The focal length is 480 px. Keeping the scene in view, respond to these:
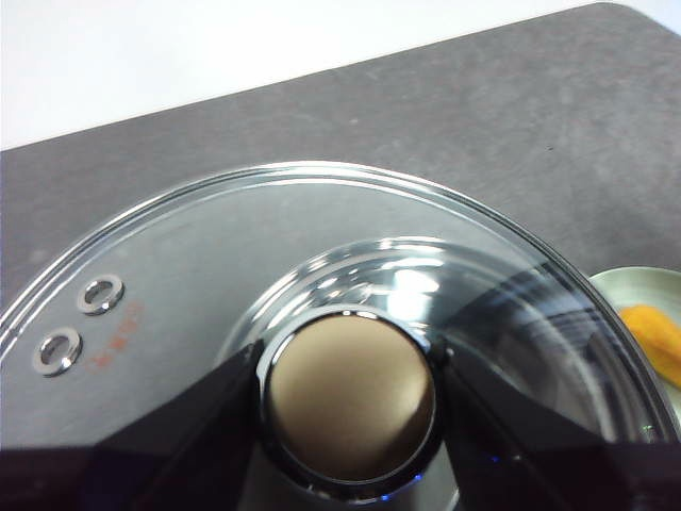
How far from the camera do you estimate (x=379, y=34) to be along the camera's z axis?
0.75m

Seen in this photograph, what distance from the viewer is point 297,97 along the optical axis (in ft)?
2.35

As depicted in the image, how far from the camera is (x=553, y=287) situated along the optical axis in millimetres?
178

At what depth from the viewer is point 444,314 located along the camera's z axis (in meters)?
0.17

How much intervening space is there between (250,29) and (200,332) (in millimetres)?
598

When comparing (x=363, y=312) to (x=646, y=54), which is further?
(x=646, y=54)

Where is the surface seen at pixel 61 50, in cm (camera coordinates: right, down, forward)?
(-33.9, -24.3, 57.1)

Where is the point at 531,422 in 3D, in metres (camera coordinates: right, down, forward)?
(0.032, 0.029, 0.086)

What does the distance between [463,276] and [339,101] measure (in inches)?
22.79

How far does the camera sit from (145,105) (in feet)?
2.18

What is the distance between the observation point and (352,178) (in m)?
0.21

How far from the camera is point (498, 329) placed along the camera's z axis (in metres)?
0.17

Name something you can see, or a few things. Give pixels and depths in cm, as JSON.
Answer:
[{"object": "lid", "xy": [213, 266], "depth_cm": 17.9}]

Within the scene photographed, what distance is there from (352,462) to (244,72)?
68.3 cm

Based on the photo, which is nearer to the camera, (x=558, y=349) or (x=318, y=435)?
(x=318, y=435)

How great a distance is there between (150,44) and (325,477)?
646 mm

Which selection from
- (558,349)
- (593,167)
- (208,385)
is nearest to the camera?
(208,385)

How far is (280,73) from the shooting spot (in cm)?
72.2
